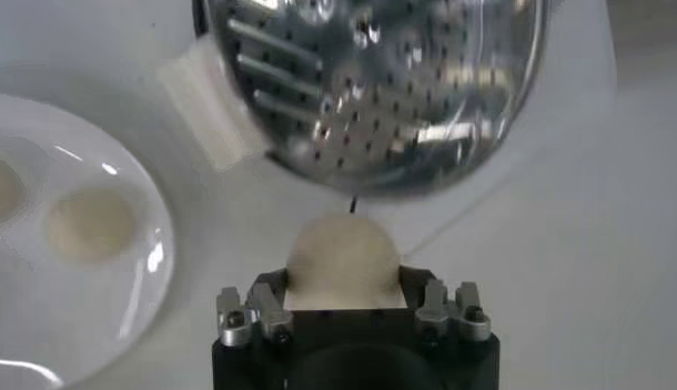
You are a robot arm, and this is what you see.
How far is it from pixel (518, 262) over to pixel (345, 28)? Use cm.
59.0
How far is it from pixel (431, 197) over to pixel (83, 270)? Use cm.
48.3
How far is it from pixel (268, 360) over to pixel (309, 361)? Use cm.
1.6
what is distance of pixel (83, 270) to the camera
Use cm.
40.8
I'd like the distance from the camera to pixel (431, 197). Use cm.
59.3
